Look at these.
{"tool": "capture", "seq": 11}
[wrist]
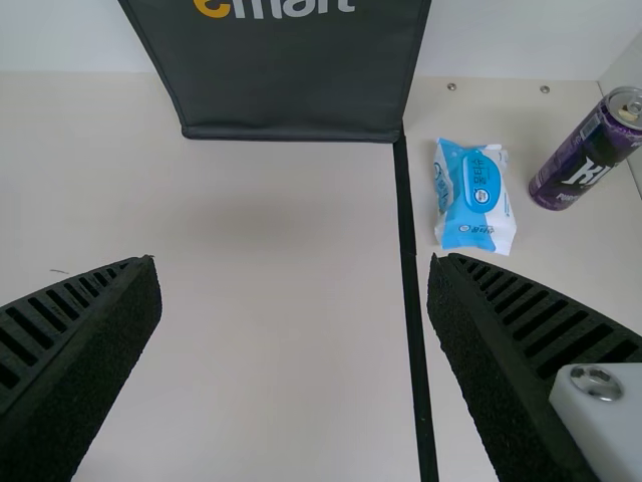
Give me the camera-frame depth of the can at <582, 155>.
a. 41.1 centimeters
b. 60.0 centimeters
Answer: a
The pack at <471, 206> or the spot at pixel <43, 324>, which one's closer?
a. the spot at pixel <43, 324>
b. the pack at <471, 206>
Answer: a
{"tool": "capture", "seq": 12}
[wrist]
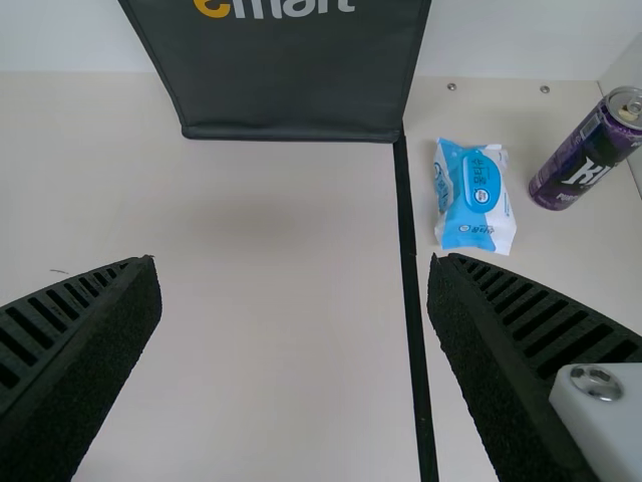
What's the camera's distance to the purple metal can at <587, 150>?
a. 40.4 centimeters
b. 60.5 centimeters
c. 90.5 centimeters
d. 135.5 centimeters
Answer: a
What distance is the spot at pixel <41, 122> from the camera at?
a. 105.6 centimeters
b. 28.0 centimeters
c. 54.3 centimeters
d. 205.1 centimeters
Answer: c
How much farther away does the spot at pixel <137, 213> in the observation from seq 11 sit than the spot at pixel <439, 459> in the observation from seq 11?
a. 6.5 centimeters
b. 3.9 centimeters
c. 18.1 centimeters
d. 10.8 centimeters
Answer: d
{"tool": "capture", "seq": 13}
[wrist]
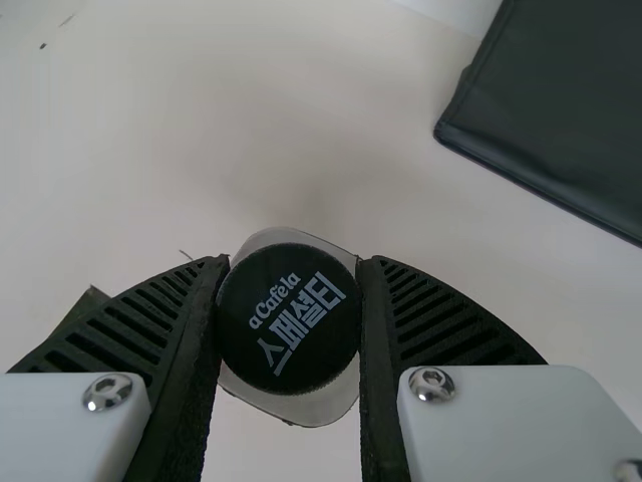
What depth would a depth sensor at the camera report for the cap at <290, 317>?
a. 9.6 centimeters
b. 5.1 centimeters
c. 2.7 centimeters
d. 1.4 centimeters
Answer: a
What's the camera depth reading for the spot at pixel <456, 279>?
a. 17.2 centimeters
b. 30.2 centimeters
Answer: b
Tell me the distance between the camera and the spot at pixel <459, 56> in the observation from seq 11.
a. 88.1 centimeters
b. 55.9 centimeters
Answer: b
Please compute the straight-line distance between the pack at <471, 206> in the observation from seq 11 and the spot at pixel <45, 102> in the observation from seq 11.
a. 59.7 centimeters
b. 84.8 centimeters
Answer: a
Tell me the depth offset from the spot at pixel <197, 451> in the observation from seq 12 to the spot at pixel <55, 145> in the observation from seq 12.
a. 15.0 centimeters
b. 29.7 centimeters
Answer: a
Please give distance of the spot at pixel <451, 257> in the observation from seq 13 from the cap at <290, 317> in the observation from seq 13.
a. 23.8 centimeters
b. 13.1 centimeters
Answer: a
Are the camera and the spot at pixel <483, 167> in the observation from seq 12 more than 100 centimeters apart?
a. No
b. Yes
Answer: a
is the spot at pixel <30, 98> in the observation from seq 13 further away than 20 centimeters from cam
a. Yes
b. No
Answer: a
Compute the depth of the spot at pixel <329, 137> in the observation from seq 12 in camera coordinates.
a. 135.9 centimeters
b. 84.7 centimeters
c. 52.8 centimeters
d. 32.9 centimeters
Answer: c
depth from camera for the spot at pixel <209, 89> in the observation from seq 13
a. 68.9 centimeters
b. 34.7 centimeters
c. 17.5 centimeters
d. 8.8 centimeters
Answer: b
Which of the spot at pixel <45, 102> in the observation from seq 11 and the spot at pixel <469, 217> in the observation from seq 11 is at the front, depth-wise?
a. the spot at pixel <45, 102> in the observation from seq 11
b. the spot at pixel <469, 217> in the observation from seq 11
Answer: b
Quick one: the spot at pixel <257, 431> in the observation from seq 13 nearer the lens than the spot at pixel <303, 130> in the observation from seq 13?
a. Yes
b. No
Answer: a
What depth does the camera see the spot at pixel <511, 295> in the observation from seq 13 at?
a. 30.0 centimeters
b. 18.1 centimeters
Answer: a
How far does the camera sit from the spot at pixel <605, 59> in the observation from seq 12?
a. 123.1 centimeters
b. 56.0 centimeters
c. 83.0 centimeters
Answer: b
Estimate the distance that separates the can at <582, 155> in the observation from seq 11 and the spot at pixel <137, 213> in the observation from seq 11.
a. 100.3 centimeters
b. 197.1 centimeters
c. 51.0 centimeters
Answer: c
